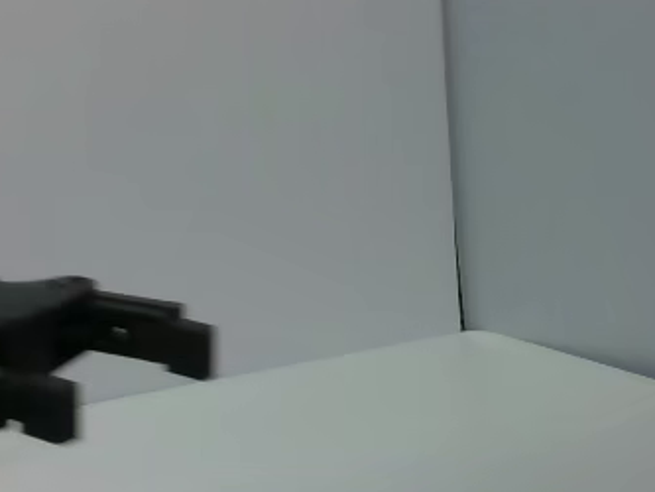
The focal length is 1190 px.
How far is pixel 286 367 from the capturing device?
2.929 ft

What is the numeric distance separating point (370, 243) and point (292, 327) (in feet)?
0.29

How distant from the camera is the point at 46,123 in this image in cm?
80.5

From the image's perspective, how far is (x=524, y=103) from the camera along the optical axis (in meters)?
0.85

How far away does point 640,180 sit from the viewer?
2.500ft

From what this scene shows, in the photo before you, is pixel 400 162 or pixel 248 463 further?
pixel 400 162

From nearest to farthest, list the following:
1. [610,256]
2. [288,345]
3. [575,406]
1. [575,406]
2. [610,256]
3. [288,345]

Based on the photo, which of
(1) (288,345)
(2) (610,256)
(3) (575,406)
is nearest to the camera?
(3) (575,406)

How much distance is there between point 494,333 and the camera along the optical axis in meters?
0.93

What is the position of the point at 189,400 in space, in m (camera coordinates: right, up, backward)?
(-0.095, -0.107, -0.819)

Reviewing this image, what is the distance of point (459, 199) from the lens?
944 millimetres

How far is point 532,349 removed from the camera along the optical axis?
88.1 cm

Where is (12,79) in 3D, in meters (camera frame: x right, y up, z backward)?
(-0.205, 0.108, -0.793)

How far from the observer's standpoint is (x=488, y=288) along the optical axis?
930 millimetres

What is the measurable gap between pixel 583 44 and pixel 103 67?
0.32 metres

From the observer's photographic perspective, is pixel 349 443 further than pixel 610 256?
No

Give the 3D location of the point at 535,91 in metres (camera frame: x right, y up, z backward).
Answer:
(0.147, 0.109, -0.840)

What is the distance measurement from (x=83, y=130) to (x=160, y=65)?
0.228 feet

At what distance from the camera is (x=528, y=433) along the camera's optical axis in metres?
0.68

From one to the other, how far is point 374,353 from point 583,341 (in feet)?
0.53

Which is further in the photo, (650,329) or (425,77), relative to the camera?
(425,77)

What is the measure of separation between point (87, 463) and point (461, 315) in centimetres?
36.3

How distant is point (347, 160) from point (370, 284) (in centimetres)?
9.8
